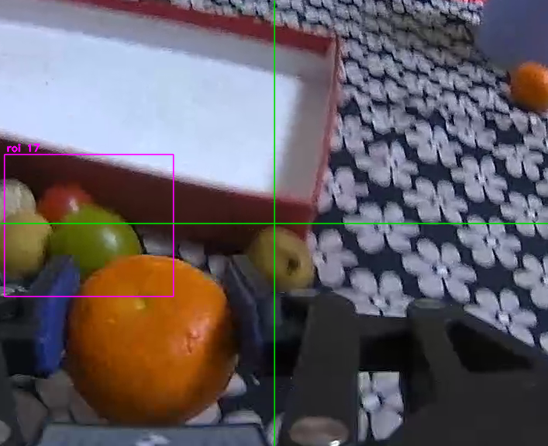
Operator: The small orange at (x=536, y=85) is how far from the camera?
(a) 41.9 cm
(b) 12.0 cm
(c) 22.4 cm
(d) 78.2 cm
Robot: a
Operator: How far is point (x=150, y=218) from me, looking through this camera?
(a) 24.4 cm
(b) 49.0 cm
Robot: a
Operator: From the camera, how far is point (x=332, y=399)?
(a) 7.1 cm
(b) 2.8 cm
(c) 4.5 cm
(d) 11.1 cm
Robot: a
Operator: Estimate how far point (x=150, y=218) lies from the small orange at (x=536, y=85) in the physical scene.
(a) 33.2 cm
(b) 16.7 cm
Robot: a
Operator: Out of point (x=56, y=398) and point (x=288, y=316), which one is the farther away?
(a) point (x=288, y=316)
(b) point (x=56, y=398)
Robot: b
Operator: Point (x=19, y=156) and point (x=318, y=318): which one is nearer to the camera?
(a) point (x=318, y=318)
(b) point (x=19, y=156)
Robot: a
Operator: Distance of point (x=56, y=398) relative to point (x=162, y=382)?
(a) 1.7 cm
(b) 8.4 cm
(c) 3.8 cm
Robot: b
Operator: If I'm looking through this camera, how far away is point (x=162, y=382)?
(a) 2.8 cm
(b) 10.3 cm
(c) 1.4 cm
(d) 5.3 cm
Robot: b
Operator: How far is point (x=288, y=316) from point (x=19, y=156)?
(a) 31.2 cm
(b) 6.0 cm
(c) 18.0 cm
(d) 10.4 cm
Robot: c
